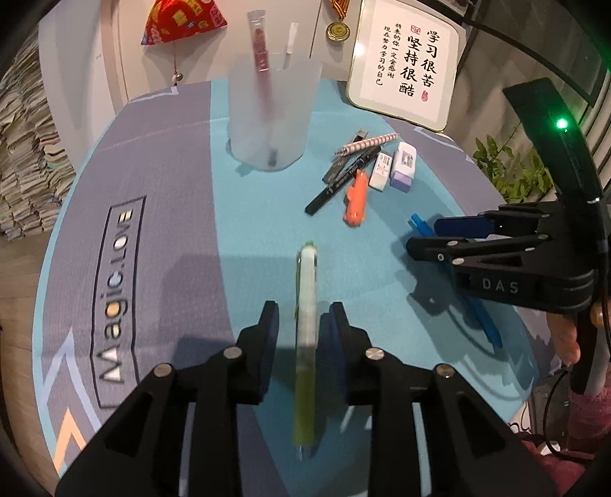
From the camera's viewpoint, the farther of the frosted cup at (269, 111) and the pale green pen at (307, 306) is the frosted cup.
Ranking the surface at (335, 188) and the surface at (413, 279) by depth, the farther comes out as the surface at (335, 188).
Weighing the surface at (352, 211) against the surface at (424, 341) for camera distance, the nearer is the surface at (424, 341).
The pale green pen at (307, 306) and the frosted cup at (269, 111) sit about 13.9 centimeters from each other.
The real-world distance between the surface at (413, 279) and the surface at (424, 341) is approximately 4.8 centimeters.
